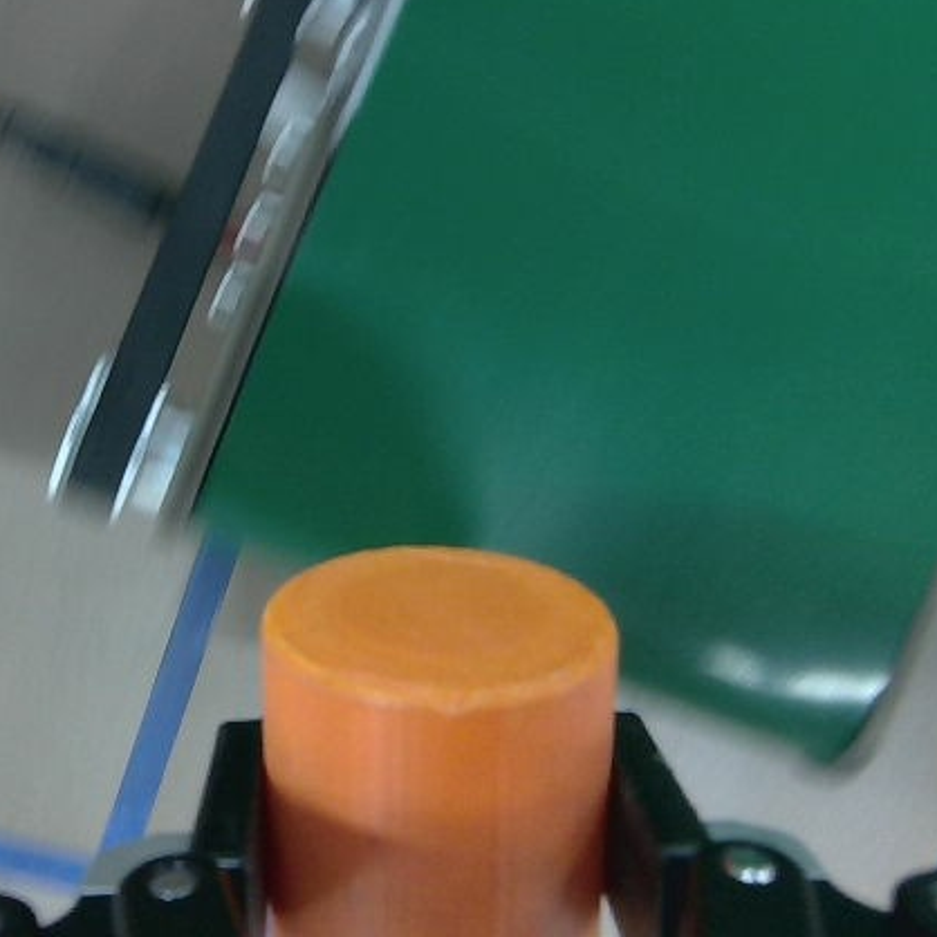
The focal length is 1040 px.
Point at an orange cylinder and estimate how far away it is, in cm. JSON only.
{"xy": [440, 680], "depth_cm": 11.9}
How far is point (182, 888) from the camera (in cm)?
10.6
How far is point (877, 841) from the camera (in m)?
0.31
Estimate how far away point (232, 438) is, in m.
0.20
